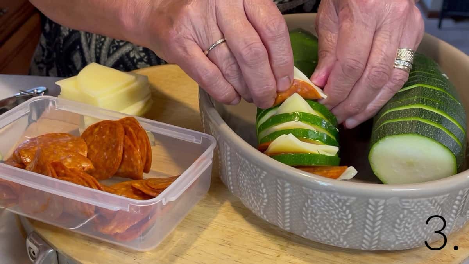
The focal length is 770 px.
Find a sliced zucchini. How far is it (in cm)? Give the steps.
Location: (420, 131)
Edge pixels: (380, 126), (464, 142)
Span in pixels = sqrt((464 - 380)^2 + (142 - 126)^2) = 86 px
True span: about 6.4 cm
Depth = focal length * true span / span in pixels = 770 * 6.4 / 86 = 57.3 cm
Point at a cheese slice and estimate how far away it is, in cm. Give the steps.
Location: (298, 147)
Edge pixels: (269, 145), (338, 151)
Span in pixels = sqrt((338 - 269)^2 + (151 - 145)^2) = 69 px
True span: about 5.0 cm
Depth = focal length * true span / span in pixels = 770 * 5.0 / 69 = 55.8 cm
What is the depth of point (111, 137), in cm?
59.2
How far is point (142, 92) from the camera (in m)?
0.689
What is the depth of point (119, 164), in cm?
58.1
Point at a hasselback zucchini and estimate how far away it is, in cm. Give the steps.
Location: (419, 129)
Edge pixels: (401, 184), (438, 66)
Span in pixels = sqrt((438 - 401)^2 + (184 - 66)^2) = 124 px
True span: about 9.2 cm
Depth = focal length * true span / span in pixels = 770 * 9.2 / 124 = 57.1 cm
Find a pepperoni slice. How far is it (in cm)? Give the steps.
Location: (49, 146)
Edge pixels: (13, 153), (84, 141)
Span in pixels = sqrt((84 - 13)^2 + (153 - 141)^2) = 72 px
True span: about 5.6 cm
Depth = focal length * true span / span in pixels = 770 * 5.6 / 72 = 59.9 cm
